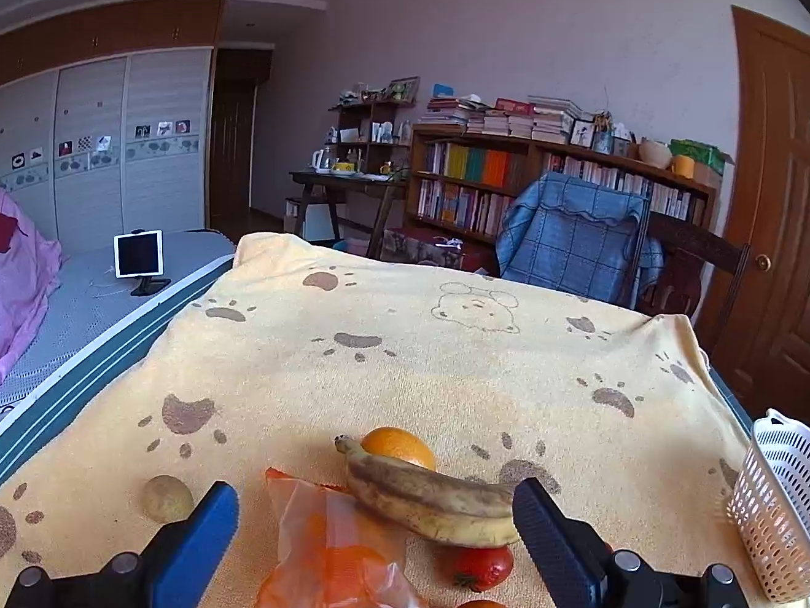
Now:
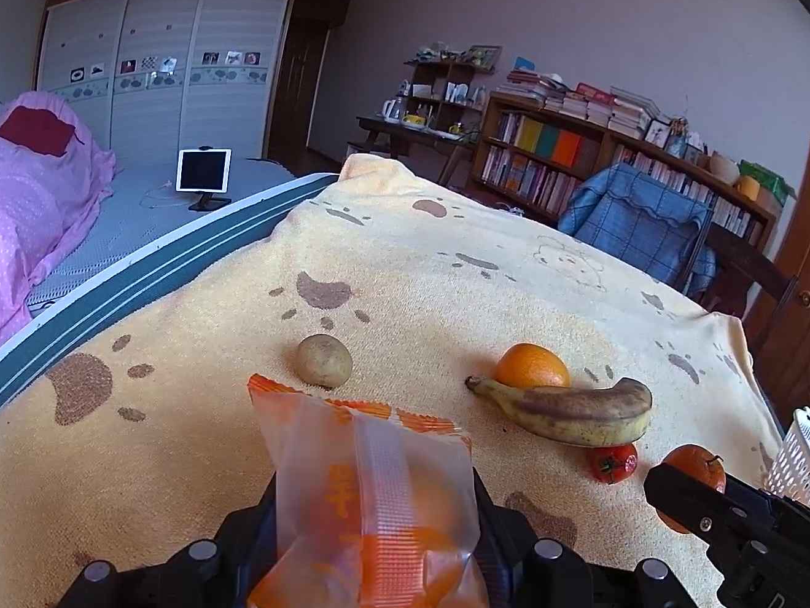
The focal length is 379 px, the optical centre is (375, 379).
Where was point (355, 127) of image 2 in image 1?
[291, 182]
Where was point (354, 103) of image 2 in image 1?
[288, 158]
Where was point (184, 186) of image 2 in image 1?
[123, 272]
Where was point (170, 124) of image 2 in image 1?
[112, 204]
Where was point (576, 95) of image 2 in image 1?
[496, 112]
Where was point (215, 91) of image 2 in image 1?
[151, 165]
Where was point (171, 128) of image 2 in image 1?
[113, 208]
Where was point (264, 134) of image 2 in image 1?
[204, 203]
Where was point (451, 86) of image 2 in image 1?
[376, 126]
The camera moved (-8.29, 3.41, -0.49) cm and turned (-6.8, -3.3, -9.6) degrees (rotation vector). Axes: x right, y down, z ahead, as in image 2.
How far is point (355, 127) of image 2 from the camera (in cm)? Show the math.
In image 1: (291, 182)
Lens distortion: too large to triangulate
Estimated depth ≈ 342.4 cm
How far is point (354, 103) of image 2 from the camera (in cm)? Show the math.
In image 1: (288, 158)
Lens distortion: too large to triangulate
Estimated depth ≈ 337.1 cm
